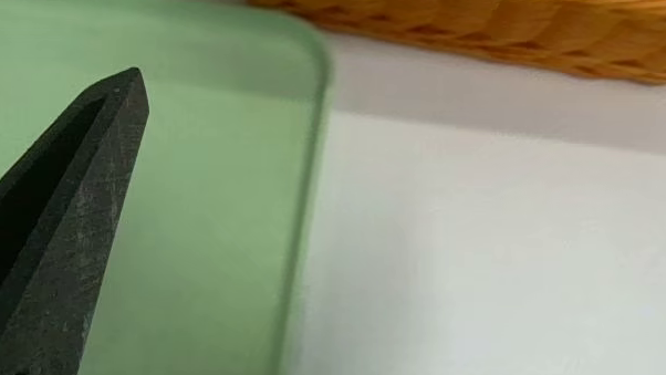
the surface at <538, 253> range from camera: 11.7 inches.
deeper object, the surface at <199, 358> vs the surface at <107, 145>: The surface at <199, 358>.
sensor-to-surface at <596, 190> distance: 12.3 inches.
